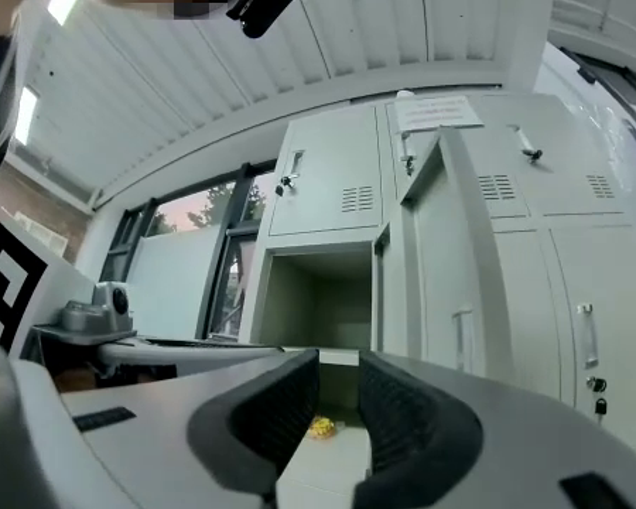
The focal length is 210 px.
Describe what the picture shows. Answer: A gripper with two black fingers points toward an open light-coloured locker with a small yellow object in its lower part, in a room with windows and a white ceiling.
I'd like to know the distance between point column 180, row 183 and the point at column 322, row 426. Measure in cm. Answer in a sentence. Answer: Point column 180, row 183 and the point at column 322, row 426 sit about 263.1cm from each other.
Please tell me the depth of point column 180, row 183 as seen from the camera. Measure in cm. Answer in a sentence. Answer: From the viewpoint of this photo, point column 180, row 183 is 216.4cm away.
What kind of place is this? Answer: A room with metal lockers
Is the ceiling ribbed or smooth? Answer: Ribbed
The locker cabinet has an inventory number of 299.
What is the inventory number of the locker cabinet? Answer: The locker cabinet's inventory number is 299.
